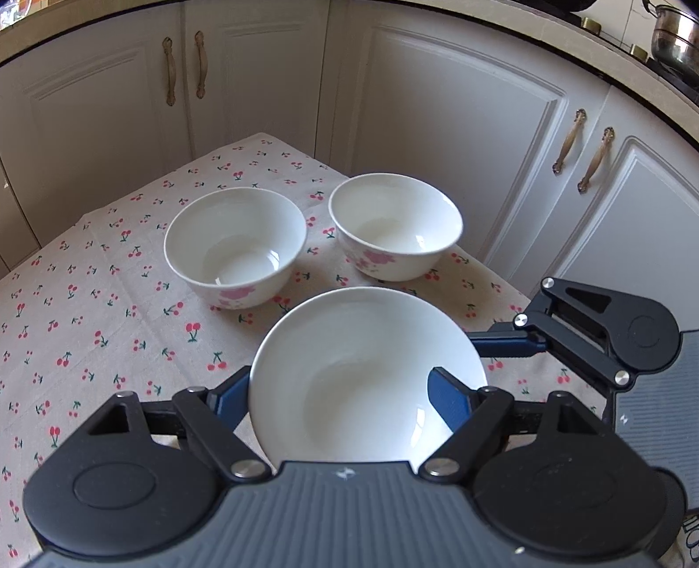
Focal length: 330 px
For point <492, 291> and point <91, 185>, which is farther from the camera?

point <91, 185>

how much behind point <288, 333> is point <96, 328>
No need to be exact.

0.06 m

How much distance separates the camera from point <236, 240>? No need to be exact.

0.28 m

